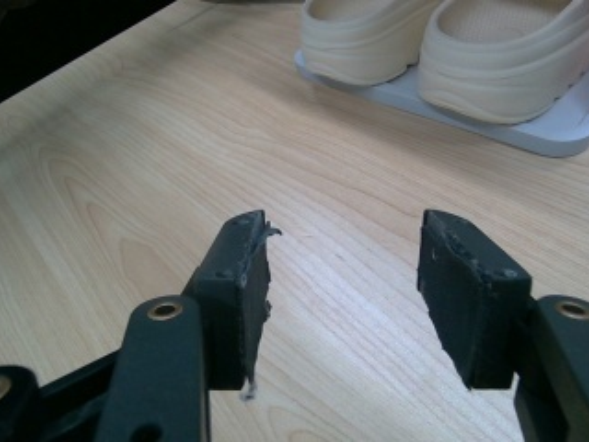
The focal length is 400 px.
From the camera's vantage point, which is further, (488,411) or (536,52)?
(536,52)

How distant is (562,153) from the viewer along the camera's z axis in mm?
228

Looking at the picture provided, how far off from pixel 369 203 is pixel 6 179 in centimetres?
32.3

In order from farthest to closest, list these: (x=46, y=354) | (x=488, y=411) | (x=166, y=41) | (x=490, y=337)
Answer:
1. (x=166, y=41)
2. (x=46, y=354)
3. (x=488, y=411)
4. (x=490, y=337)

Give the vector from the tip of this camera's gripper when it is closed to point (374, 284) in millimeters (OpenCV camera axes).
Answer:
(29, 27, 98)

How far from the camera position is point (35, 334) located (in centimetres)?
24.6

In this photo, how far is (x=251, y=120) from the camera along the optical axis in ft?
1.079

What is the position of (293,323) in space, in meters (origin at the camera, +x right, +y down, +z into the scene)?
(0.000, 0.053, 0.208)

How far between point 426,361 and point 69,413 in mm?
154

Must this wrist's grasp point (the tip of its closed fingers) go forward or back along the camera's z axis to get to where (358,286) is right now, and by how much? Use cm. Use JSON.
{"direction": "forward", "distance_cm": 10.0}

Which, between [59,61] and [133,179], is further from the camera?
[59,61]

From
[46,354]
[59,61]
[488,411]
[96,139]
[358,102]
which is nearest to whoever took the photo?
[488,411]

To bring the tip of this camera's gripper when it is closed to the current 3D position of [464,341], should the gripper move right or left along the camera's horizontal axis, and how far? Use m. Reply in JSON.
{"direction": "right", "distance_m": 0.020}

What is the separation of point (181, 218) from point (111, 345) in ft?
0.297

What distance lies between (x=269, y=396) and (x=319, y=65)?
228mm

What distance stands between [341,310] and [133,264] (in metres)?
0.140

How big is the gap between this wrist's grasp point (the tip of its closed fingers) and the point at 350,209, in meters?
0.136

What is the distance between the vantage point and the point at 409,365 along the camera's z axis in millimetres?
181

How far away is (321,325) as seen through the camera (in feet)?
0.668

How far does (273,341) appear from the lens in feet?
0.671

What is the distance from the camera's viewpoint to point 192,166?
310 mm

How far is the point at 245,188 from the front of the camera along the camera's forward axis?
0.918 ft

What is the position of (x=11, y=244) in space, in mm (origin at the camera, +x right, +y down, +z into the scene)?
(-210, 17, 305)

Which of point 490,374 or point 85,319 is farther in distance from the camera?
point 85,319

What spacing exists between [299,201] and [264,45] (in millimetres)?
221

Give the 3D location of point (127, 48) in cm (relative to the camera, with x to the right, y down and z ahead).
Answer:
(-19.6, -20.3, 47.8)

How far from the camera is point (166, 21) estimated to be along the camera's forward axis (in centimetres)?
50.4
